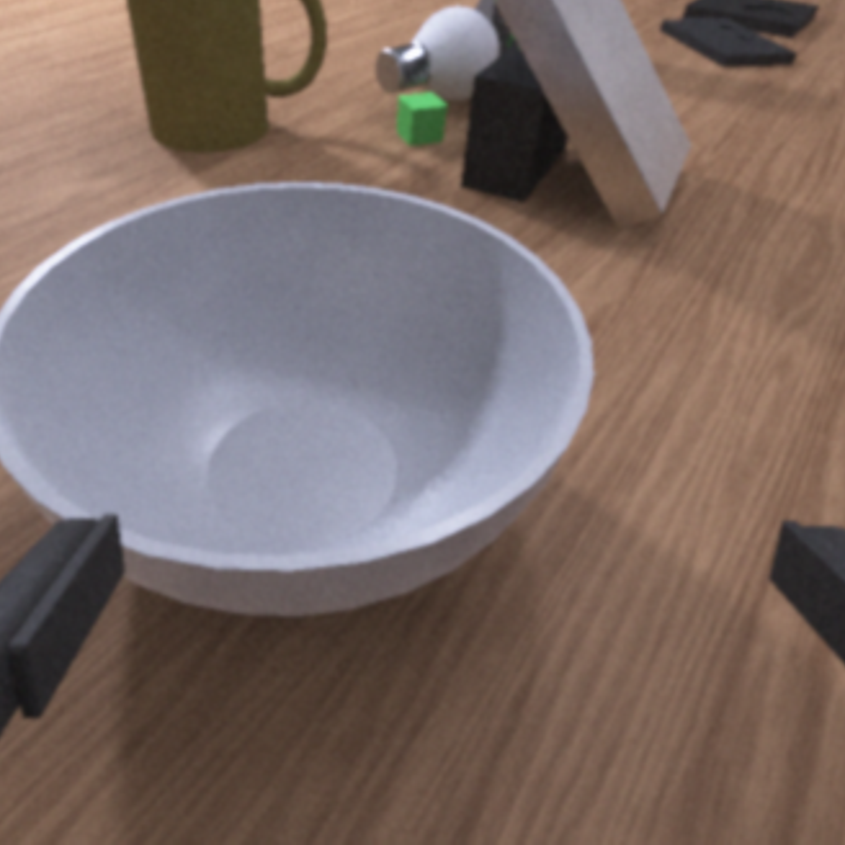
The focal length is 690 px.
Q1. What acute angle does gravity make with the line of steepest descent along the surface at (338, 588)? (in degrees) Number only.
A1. 11

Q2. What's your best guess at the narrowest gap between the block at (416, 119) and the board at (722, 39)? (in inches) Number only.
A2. 10.6

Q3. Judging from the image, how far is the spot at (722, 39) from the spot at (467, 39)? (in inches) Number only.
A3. 10.5

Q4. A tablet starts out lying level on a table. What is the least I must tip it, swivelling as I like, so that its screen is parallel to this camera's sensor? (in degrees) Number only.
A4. 45

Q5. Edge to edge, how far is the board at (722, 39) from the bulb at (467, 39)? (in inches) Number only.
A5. 8.0

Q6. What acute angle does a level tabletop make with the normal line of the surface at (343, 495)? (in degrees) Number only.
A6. 90

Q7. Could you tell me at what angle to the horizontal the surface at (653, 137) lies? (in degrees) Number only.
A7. 49

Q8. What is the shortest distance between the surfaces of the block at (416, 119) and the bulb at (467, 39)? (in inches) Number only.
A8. 0.5

